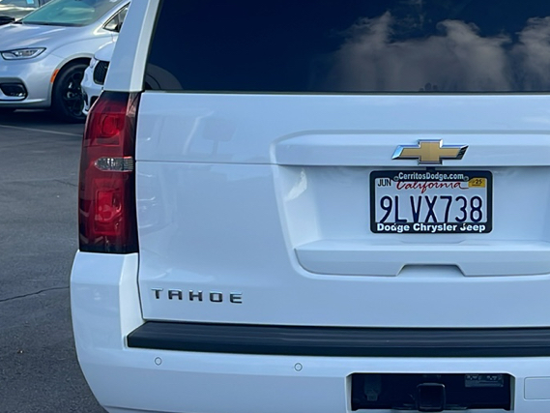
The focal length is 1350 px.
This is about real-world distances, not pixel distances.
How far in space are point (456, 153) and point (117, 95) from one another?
97 cm

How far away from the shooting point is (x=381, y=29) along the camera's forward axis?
380cm

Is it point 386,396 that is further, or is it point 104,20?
point 104,20

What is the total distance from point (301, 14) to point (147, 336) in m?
1.00

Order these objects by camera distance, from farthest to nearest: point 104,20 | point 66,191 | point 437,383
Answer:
point 104,20 → point 66,191 → point 437,383

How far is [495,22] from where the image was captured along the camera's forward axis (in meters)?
3.77

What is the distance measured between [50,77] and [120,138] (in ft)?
42.3

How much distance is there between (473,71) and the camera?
147 inches

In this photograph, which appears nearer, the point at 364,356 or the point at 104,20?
the point at 364,356

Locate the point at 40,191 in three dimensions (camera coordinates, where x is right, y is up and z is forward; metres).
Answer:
(-1.92, 0.13, 11.42)

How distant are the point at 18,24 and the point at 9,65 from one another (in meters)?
1.20

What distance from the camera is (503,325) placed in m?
3.71

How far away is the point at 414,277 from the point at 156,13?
1074 mm

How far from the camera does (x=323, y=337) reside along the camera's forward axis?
147 inches

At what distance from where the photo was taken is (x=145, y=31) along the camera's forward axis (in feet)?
12.9

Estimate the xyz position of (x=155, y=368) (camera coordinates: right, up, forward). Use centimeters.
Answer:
(-33, -44, 379)

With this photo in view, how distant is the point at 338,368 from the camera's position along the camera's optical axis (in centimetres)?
367

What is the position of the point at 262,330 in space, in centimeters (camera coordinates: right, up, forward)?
(-3, -34, 379)

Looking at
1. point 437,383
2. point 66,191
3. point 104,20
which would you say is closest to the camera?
point 437,383

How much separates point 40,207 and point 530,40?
7.33 meters

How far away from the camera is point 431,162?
12.0 feet

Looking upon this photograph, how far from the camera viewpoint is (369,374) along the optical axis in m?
3.67
